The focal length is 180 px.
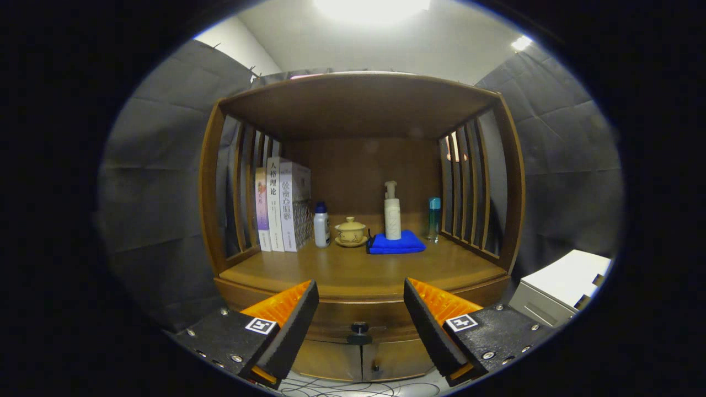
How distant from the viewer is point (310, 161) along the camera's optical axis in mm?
563

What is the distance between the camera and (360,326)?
0.714ft

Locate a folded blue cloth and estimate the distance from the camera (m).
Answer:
(397, 243), 0.424 m

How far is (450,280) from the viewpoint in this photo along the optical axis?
0.818 feet

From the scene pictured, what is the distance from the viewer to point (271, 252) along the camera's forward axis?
1.322 ft

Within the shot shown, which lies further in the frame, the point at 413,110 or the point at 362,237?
the point at 362,237

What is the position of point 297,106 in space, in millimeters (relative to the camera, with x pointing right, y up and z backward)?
(-123, 233, -302)

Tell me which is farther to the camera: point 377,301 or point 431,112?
point 431,112

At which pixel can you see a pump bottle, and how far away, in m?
(392, 214), 0.481 m

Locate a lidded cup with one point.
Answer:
[350, 231]

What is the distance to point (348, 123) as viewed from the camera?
1.389ft

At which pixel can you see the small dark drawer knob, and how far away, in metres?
(359, 330), 0.215 metres

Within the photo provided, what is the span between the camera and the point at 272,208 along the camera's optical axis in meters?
0.403

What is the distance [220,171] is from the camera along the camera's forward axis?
0.744m

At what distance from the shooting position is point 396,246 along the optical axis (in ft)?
1.355

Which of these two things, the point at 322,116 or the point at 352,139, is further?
the point at 352,139

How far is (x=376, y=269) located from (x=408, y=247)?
0.120m

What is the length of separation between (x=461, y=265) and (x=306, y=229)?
416mm

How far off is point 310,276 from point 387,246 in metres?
0.199

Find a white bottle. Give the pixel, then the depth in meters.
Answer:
(321, 225), 0.450 meters

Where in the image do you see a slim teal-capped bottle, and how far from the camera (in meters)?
(434, 219), 0.474 meters

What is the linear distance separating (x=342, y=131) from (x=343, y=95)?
212mm

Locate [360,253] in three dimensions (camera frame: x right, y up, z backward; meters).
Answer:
(0.008, -0.130, -0.416)
